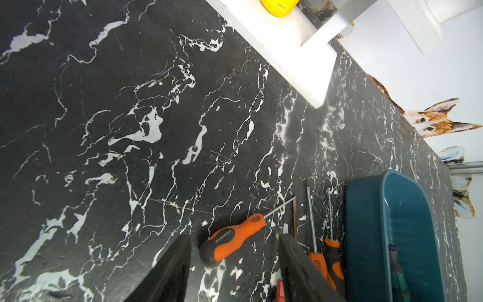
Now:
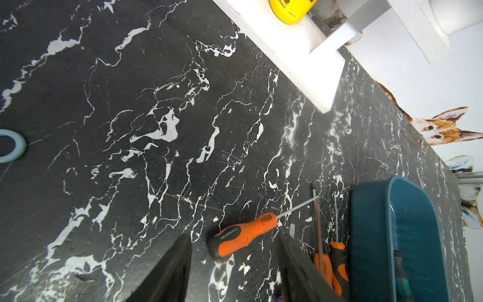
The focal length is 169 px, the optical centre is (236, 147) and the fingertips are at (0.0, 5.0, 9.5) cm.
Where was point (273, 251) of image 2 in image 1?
[267, 252]
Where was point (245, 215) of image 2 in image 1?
[236, 217]
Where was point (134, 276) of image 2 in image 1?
[116, 289]
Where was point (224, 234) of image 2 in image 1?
[217, 237]
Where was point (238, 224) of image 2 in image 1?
[231, 226]
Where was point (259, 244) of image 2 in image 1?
[251, 246]
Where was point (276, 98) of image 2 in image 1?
[266, 94]
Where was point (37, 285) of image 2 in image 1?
out of view
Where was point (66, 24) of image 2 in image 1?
[32, 18]
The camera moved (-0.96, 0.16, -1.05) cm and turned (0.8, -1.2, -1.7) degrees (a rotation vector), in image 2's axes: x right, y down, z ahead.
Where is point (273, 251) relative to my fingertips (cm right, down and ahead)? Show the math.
In image 1: (267, 252)
Lens distortion: small
With the camera's turn undone = (267, 252) rotated by (-0.8, 1.2, 1.7) degrees = (268, 257)
Shift in y = 257 - 251 = 6 px, too small to triangulate
Depth ≈ 22.8 cm
Right of the camera ≈ 5.0 cm
Down from the camera ≈ 13.0 cm
From the fingertips = (right, down, depth) - fingertips = (5.0, 13.0, 22.8) - (0.0, 5.0, 9.5) = (5.0, 8.0, 13.3) cm
Between the fingers? no
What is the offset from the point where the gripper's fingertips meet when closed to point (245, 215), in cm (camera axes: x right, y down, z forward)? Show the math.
In image 1: (236, 217)
Lens distortion: small
With the camera's turn undone = (236, 217) rotated by (-0.8, 1.2, 1.7) degrees = (237, 220)
Shift in x = 237 - 245 = -8 px, too small to triangulate
Depth ≈ 22.2 cm
Right of the camera ≈ 1.2 cm
Down from the camera ≈ 8.3 cm
From the fingertips = (right, down, depth) - fingertips = (1.2, 8.3, 22.2) - (0.0, 5.0, 9.5) = (1.2, 3.3, 12.7) cm
Between the fingers? no
